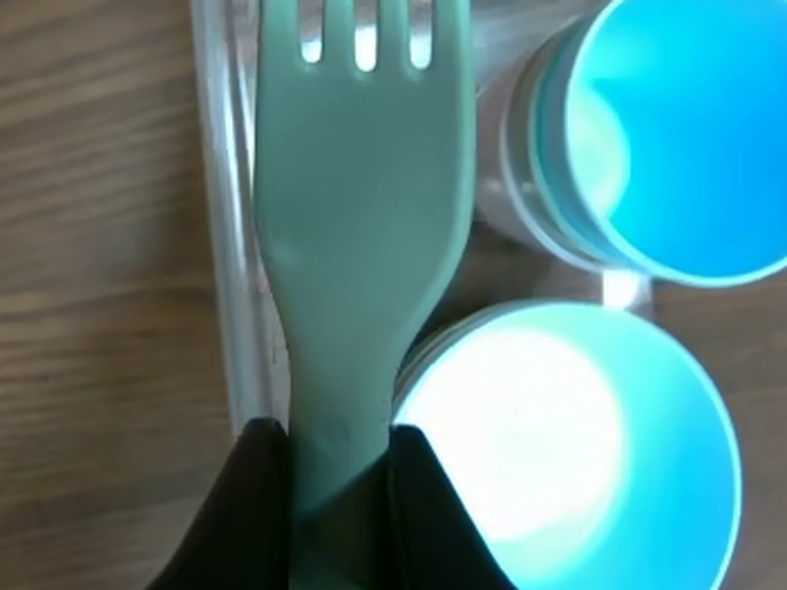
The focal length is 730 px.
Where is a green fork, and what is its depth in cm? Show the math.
Position in the image: (361, 124)
Edge pixels: (256, 169), (473, 176)
Apparent size = √((473 − 256)² + (176 − 169)²) = 217 px
Physical size ≈ 2.7 cm
Distance from the camera = focal length × physical size ÷ apparent size = 730 × 2.7 ÷ 217 = 9.1 cm
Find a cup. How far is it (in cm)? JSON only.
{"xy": [560, 398], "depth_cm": 26.8}
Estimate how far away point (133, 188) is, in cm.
26.8
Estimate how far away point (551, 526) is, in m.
0.27
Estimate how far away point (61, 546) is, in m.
0.26
